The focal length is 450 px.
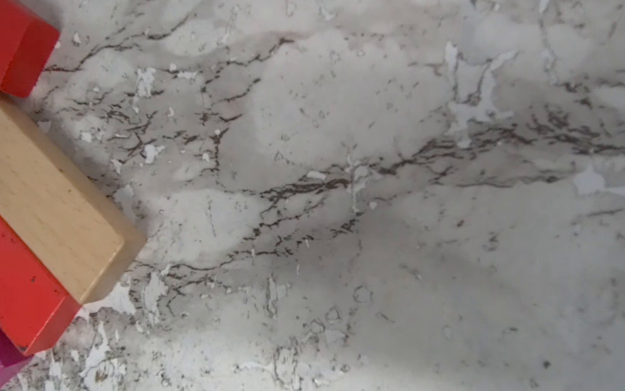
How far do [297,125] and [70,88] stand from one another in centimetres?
9.6

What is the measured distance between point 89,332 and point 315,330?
0.297 feet

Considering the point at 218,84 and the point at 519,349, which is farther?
the point at 218,84

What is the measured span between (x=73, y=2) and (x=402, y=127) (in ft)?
0.46

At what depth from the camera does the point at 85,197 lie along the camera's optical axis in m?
0.16

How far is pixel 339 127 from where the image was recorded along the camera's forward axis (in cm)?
15.6

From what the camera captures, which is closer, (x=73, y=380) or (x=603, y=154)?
(x=603, y=154)

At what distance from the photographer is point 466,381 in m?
0.14

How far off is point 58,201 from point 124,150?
0.03 m

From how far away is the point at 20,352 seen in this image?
16.5 centimetres

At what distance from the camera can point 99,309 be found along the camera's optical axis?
16.8 centimetres

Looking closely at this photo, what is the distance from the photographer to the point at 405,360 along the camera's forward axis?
5.76 inches

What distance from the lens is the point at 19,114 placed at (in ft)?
0.56

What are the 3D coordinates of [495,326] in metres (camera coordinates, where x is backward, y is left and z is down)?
(-0.143, -0.056, 0.038)

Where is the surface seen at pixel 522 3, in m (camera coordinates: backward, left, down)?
(-0.149, -0.064, -0.055)

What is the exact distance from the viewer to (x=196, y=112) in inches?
6.51

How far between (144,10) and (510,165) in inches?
5.56

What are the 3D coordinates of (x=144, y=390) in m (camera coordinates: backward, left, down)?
(-0.161, 0.064, 0.069)

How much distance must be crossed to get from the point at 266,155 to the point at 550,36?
3.75 inches

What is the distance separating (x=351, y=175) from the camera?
0.505 ft
